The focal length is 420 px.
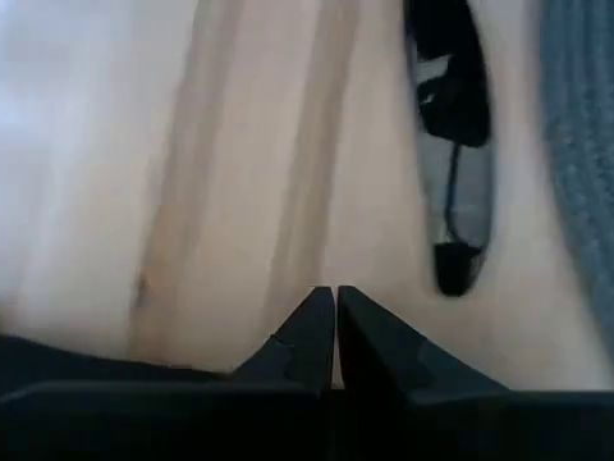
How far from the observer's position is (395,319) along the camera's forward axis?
0.271 feet

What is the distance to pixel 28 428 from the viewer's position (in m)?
0.033

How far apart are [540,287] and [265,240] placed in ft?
0.236

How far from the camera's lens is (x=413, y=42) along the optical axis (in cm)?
11.9

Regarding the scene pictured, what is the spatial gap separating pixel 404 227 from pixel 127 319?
0.288 ft

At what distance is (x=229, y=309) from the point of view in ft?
0.390

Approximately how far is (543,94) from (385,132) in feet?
0.135

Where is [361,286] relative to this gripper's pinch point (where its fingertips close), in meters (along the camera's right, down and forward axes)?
(0.007, -0.005, 0.003)

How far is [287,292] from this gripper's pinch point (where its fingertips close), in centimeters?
1.5

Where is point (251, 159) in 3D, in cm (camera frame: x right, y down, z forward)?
(-1.7, -2.1, 12.5)

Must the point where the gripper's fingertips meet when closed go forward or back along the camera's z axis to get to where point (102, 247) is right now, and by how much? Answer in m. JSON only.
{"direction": "forward", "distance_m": 0.024}

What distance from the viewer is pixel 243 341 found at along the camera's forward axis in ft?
0.384

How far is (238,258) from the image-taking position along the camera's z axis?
0.396ft

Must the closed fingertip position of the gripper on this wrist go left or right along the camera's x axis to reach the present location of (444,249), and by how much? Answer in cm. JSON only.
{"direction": "right", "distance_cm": 2.8}

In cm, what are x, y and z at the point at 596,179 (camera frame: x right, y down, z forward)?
(7.0, -1.2, 10.1)

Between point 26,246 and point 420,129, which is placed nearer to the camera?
point 420,129

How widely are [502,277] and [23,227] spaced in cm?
15.3

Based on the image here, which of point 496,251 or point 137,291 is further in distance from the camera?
point 137,291

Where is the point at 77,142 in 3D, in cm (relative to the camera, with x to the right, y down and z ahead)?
(-8.0, -3.1, 14.2)

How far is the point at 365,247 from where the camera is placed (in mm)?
113

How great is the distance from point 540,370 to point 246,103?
108mm

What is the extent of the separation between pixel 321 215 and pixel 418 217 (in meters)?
0.026

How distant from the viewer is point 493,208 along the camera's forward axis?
10.7 cm

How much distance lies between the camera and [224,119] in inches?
5.08

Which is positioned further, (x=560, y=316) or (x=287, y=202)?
(x=287, y=202)
